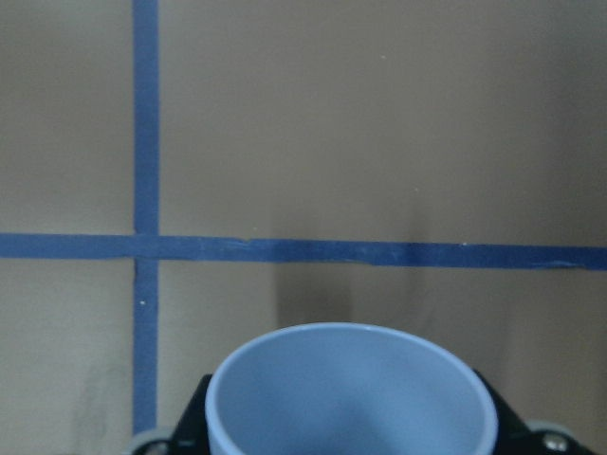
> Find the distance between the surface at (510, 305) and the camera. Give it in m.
I'd say 0.182 metres.
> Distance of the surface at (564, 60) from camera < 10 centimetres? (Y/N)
N.
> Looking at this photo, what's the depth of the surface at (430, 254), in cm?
Roughly 18.0 centimetres from the viewpoint.
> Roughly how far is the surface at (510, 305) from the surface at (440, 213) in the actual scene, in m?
roughly 0.048 metres
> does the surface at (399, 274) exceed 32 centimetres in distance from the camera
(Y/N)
N.
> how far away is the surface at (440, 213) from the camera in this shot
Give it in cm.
Around 17.9 centimetres.
